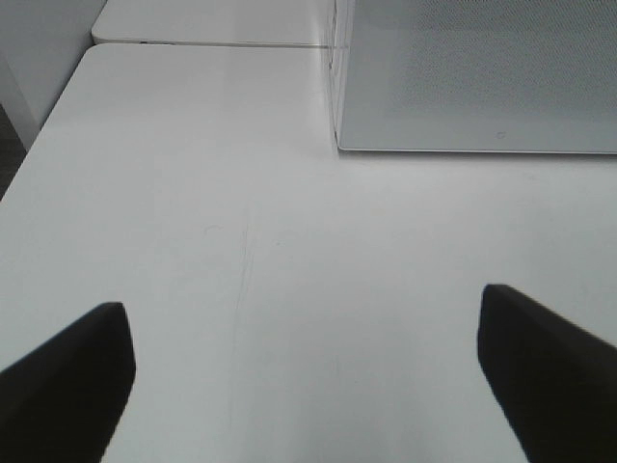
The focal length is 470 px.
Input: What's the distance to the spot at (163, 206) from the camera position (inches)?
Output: About 19.0 inches
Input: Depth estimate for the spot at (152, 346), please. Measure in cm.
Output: About 38.1 centimetres
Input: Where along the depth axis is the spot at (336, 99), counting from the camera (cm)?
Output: About 52.3 centimetres
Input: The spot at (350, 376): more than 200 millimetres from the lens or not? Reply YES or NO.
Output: YES
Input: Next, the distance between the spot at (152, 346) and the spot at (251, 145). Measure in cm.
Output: About 25.7 centimetres
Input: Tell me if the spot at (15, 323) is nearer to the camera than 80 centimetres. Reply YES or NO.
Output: YES
